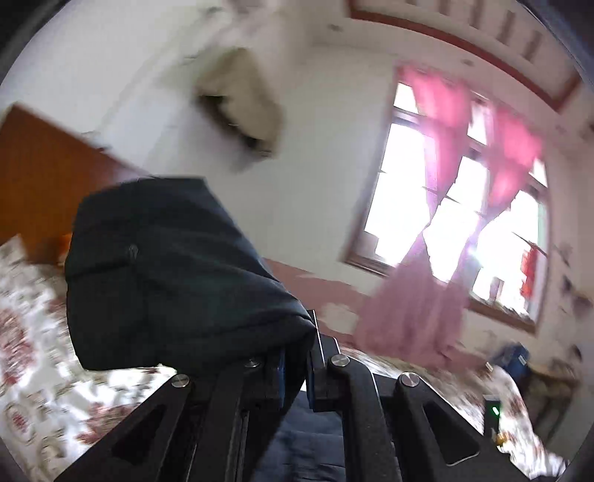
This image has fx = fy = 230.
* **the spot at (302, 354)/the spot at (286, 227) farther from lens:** The spot at (286, 227).
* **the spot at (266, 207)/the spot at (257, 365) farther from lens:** The spot at (266, 207).
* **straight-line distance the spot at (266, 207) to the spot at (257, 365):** 5 ft.
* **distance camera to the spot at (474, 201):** 4 ft.
